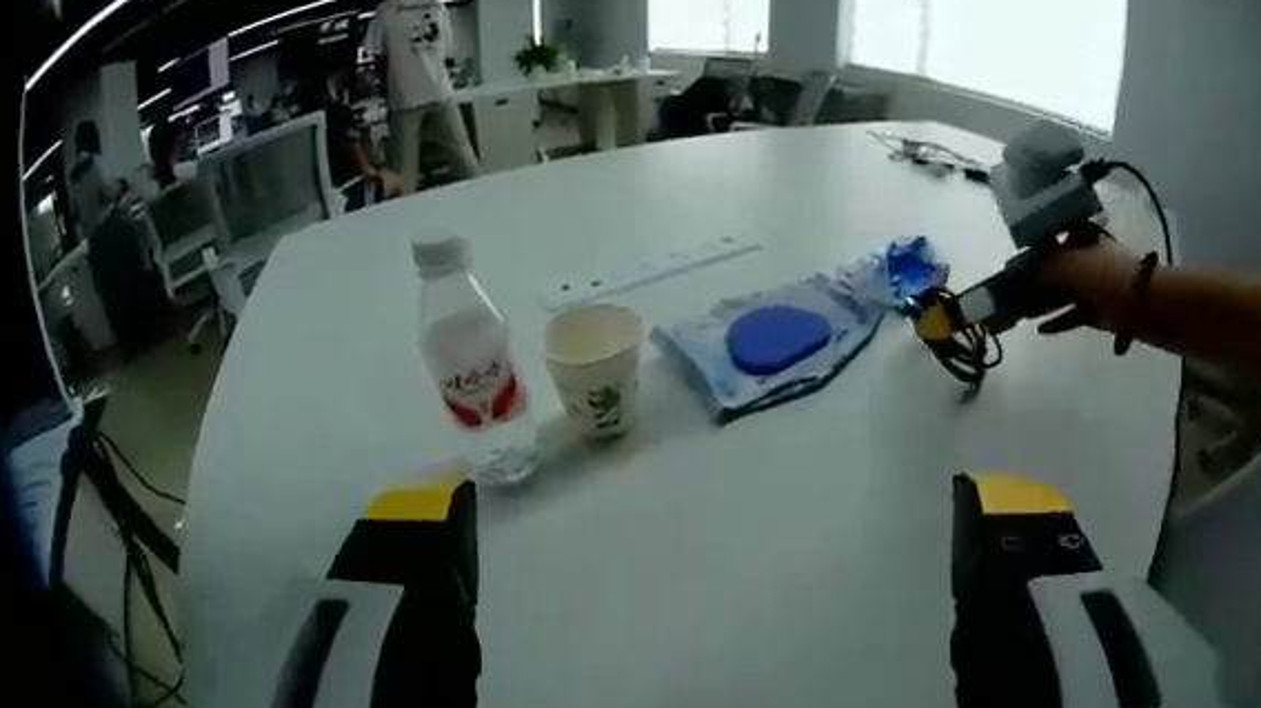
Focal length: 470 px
In the real world, how wide is the paper cup at x=596, y=367? -> 6cm
Estimate the physical length of the paper cup at x=596, y=367 from the picture. -> 10cm
Of the long pale strip at x=653, y=271 and the white table at x=787, y=626, which has the smaller depth? -> the white table
If I drew a straight line from the smaller bright blue packet at x=911, y=271 to the flat light-blue packet at x=769, y=342, how long would it be? -> 24cm
Which is nearer in depth, the paper cup at x=596, y=367 or the smaller bright blue packet at x=911, y=271? -> the paper cup
Quick check: how far is the long pale strip at x=653, y=271 from the white table at x=787, y=626? -> 42cm
